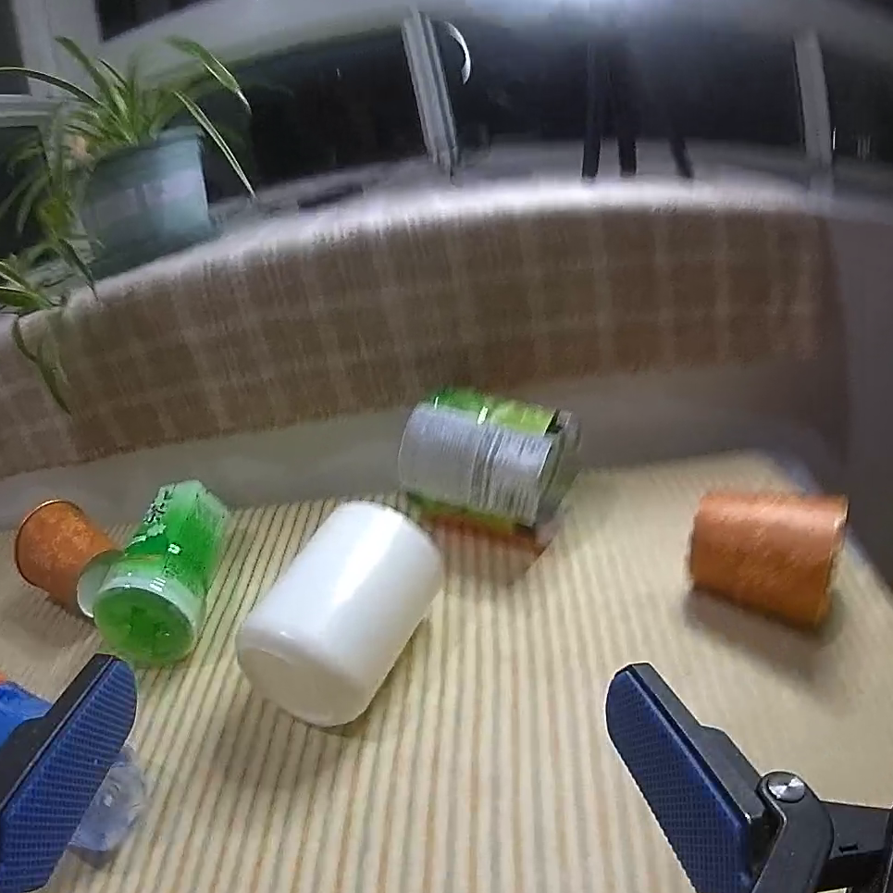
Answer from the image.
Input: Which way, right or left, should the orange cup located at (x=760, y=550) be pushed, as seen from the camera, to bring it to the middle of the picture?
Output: left
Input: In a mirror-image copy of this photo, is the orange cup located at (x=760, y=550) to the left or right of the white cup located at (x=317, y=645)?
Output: left
